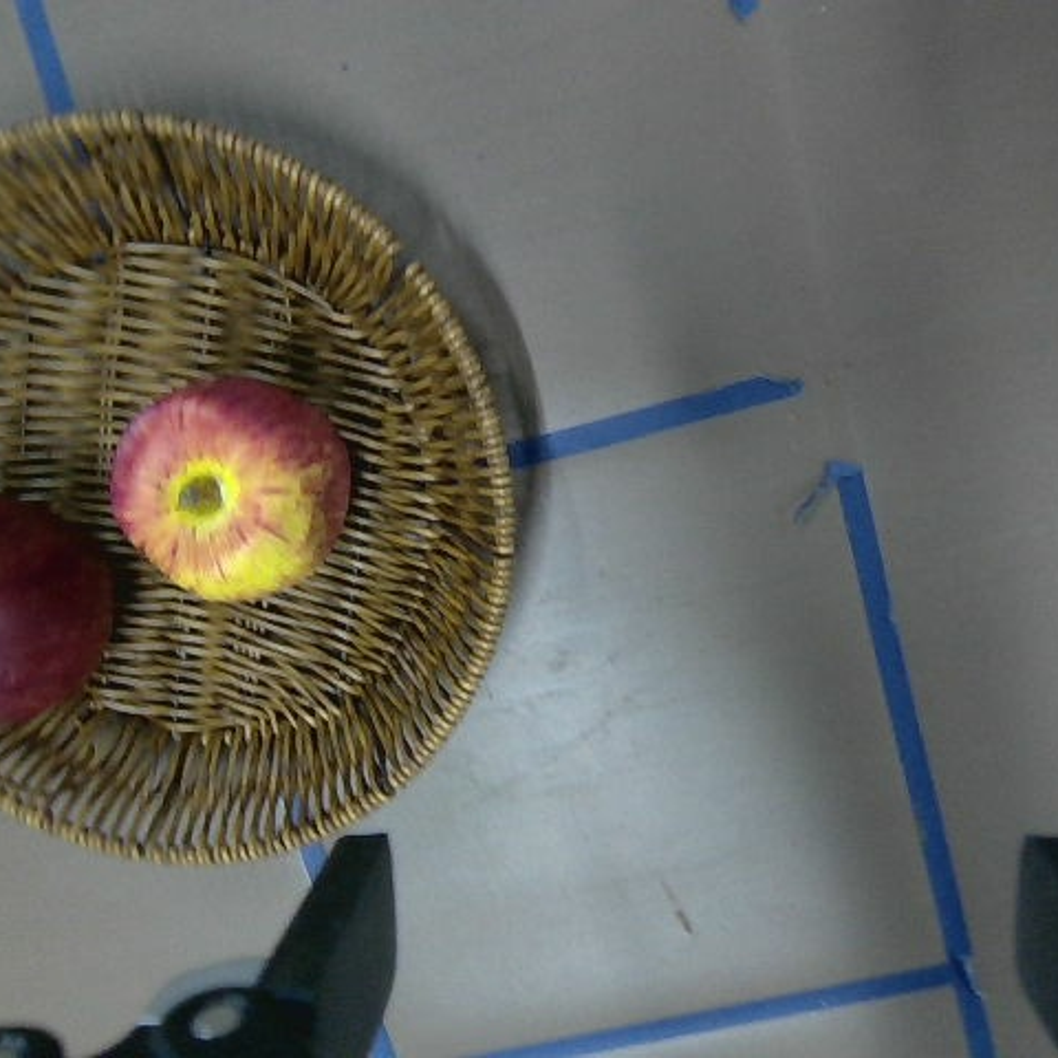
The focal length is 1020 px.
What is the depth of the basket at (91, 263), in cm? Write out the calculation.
Actual span ~ 24.9 cm
Edges: (201, 124), (201, 862)
Apparent span = 862 - 124 = 738 px
Depth = focal length * actual span / apparent span = 1020 * 24.9 / 738 = 34.4 cm
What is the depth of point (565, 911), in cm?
39.8
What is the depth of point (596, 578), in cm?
37.2
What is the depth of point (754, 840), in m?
0.388
